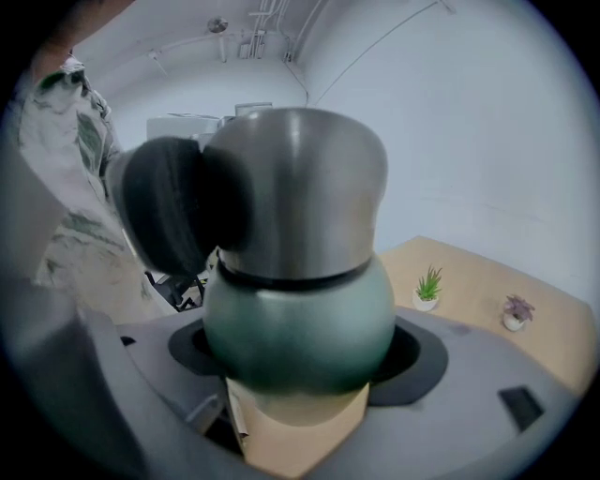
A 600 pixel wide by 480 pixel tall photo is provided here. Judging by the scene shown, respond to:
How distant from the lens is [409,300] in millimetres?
327

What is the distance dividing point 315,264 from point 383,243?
118.2cm

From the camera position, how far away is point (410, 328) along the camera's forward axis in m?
0.065

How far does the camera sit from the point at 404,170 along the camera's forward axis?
0.728 meters

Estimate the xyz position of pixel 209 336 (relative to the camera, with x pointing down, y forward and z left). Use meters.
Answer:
(0.056, 0.062, 0.052)

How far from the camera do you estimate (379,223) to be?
41.54 inches

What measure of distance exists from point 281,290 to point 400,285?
19.13 inches

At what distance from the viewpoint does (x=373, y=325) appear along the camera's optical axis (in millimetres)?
60

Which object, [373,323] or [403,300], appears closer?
[373,323]

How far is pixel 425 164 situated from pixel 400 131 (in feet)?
0.866

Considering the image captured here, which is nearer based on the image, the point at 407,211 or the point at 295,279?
the point at 295,279

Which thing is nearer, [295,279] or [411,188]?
[295,279]

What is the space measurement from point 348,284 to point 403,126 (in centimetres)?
107.1

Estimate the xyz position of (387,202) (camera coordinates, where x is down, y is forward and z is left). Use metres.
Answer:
(-0.258, 0.927, -0.627)

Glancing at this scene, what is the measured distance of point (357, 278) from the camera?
65 mm

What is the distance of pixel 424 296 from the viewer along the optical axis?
273mm

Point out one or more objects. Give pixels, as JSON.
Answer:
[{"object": "green travel cup", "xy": [298, 309]}]

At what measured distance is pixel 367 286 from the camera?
65mm
